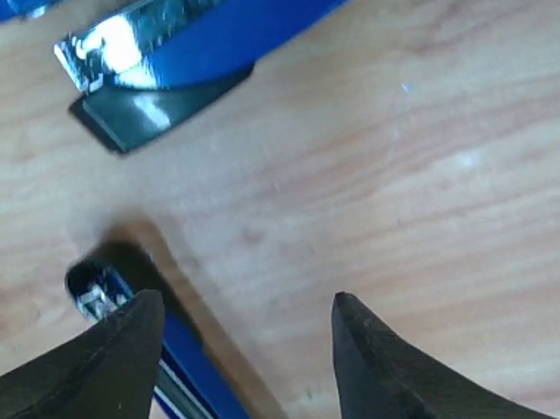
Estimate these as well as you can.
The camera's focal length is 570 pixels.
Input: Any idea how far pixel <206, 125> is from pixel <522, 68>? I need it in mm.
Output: Straight line: 113 mm.
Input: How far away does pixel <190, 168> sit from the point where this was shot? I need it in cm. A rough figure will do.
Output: Depth: 23 cm.
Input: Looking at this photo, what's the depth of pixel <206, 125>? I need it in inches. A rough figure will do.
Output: It's 9 in away.
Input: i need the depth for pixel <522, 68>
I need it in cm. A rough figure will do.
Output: Its depth is about 19 cm.
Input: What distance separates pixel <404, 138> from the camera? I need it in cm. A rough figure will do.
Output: Around 21 cm.
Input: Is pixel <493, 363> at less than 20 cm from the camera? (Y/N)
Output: N
